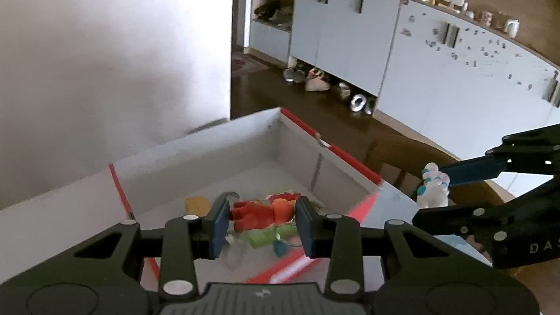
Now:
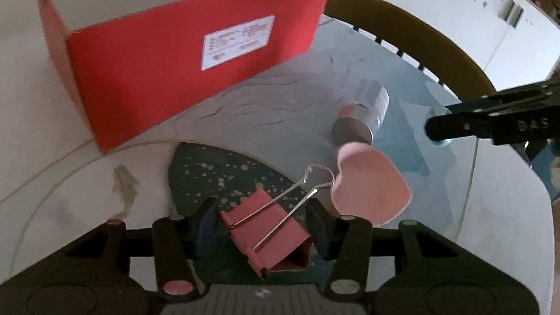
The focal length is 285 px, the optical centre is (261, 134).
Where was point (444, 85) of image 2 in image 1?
hidden
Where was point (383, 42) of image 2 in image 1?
hidden
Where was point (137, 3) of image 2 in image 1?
[206, 176]
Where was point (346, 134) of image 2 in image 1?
out of view
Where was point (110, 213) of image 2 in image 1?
out of view
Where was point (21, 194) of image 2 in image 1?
out of view
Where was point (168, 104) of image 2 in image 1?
hidden
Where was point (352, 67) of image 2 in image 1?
hidden
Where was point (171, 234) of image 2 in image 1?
on the gripper
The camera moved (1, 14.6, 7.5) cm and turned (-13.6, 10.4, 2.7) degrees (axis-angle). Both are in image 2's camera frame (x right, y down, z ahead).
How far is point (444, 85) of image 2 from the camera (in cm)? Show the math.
In image 1: hidden, so can't triangulate
Depth ≈ 46.6 cm
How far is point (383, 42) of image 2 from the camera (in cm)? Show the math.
In image 1: hidden, so can't triangulate
Depth ≈ 53.0 cm
